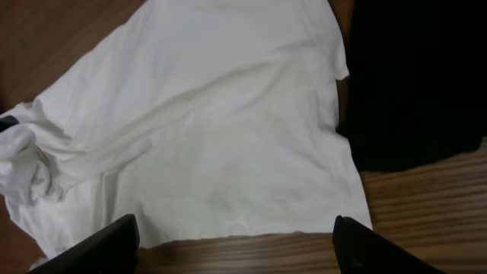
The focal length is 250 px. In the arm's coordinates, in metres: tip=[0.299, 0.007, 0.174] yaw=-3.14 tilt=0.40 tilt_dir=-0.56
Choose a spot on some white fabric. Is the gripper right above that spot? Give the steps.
White fabric: at (178, 134)
Spot straight below the gripper: (300, 133)
Gap right in the picture ~ -0.157 m
Gap up in the picture ~ -0.014 m
Picture right, in the arm's axes = (cos(yaw), sin(yaw)) = (cos(-3.14), sin(-3.14)) = (-1.000, -0.002)
Picture up, in the arm's axes = (-sin(yaw), cos(yaw)) = (0.002, -1.000)
Move = gap right * picture right + gap up * picture up = -0.157 * (-1.000, -0.002) + (-0.014) * (0.002, -1.000) = (0.157, 0.014) m
New position = tip + move = (0.299, 0.007) + (0.157, 0.014) = (0.456, 0.021) m
Length of the move = sqrt(0.157**2 + 0.014**2) = 0.158 m
Lined up (within 0.02 m)? 0.158 >= 0.02, so no
